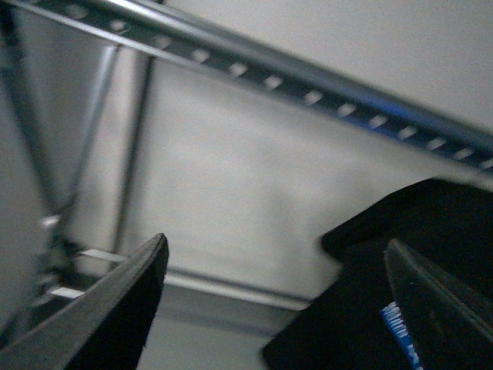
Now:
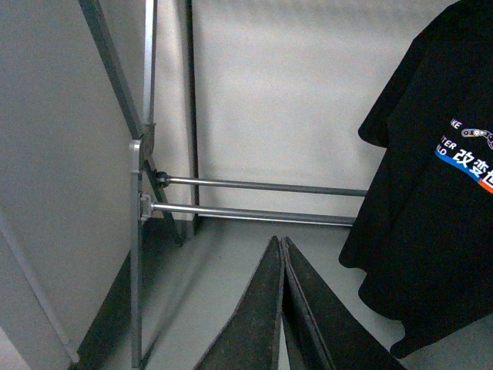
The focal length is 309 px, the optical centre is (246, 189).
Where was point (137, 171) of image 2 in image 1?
[43, 251]
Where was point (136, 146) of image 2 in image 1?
[49, 222]
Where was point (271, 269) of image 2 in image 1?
on the gripper
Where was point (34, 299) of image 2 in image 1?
out of view
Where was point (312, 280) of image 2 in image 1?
on the gripper
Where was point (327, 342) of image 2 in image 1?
on the gripper
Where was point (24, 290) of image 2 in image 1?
out of view
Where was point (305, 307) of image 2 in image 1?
on the gripper
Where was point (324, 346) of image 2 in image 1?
on the gripper
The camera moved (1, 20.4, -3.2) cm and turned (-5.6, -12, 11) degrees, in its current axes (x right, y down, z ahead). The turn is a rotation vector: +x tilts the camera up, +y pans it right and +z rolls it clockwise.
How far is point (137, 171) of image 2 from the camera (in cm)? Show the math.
Same point in image 1: (43, 251)
Lens distortion: small
With the camera's turn undone = (43, 251) rotated by (5.6, 12, -11) degrees = (138, 243)
Shift in y = 243 − 171 = 72 px
Pixels from centre = 243 − 189 = 54 px
Depth = (focal length × move down − pixels from centre × move ahead) / shift = (309 × 20.4 − 54 × (-3.2)) / 72 = (6303.6 − (-172.8)) / 72 = 6476.4 / 72 = 89.9 cm
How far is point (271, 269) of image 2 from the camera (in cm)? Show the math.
Same point in image 1: it moves with the camera, so can't triangulate
Depth by eye ≈ 8.2 cm
